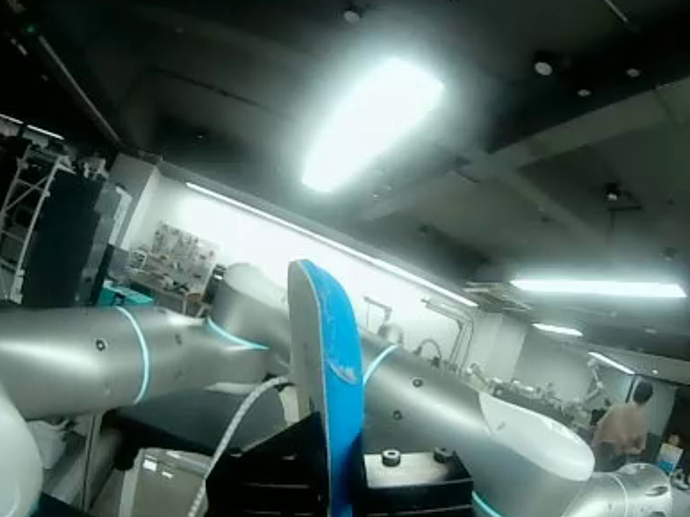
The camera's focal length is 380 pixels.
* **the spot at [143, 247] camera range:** 382.9 centimeters.
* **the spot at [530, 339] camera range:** 468.9 centimeters.
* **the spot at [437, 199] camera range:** 348.5 centimeters.
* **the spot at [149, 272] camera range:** 369.3 centimeters.
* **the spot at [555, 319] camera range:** 460.6 centimeters.
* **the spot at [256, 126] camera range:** 310.6 centimeters.
